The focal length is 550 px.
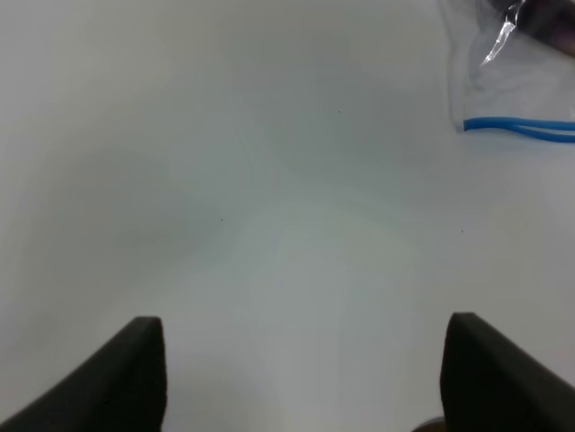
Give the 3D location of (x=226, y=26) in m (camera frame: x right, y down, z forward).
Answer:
(-0.058, -0.182, 0.533)

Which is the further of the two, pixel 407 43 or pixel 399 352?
pixel 407 43

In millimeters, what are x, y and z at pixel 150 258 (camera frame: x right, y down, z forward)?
(-100, 31, 403)

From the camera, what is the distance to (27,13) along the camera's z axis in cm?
53.5

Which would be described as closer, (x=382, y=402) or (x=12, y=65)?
(x=382, y=402)

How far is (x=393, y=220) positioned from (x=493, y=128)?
140 mm

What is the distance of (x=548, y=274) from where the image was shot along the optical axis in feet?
1.349

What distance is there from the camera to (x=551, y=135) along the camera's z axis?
0.489 m

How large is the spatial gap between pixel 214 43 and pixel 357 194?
20.1cm

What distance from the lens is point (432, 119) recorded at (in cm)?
49.9

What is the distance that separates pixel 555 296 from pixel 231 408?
0.240m

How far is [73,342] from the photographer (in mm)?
370

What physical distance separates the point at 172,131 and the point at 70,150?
0.266ft

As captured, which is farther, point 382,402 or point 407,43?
point 407,43

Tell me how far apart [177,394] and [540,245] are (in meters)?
0.286

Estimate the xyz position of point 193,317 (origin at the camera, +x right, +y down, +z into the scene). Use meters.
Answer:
(-0.065, 0.070, 0.386)

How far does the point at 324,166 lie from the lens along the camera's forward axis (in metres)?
0.459

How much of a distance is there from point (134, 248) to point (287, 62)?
226mm

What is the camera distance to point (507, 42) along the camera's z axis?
0.559 m

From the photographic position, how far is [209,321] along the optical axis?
1.264ft

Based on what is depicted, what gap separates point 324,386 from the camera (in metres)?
0.365
